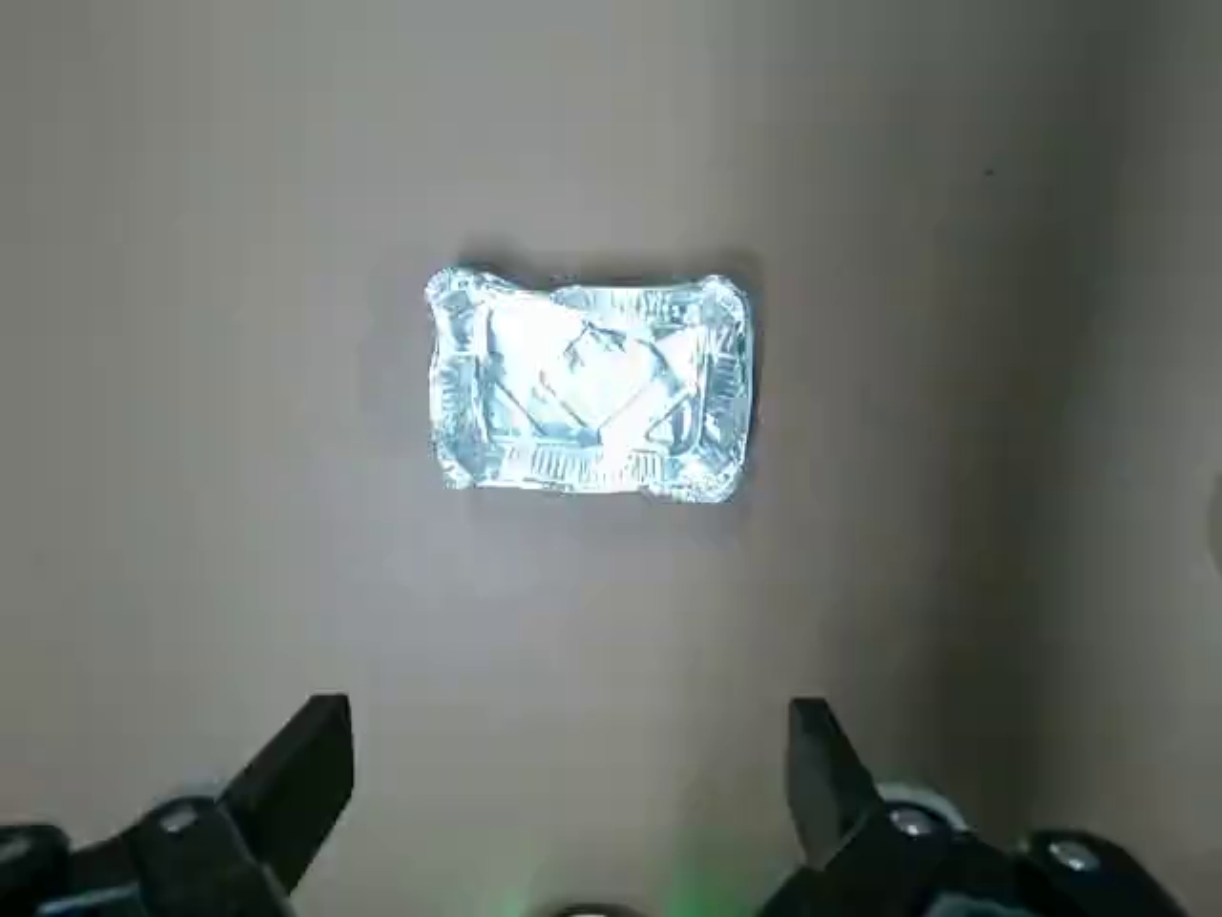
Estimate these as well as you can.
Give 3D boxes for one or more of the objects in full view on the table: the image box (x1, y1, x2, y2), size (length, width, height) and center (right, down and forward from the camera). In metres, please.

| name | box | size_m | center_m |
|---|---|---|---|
| aluminum foil tray | [426, 267, 752, 502] | [0.228, 0.153, 0.045] | [-0.015, -0.054, 0.546] |

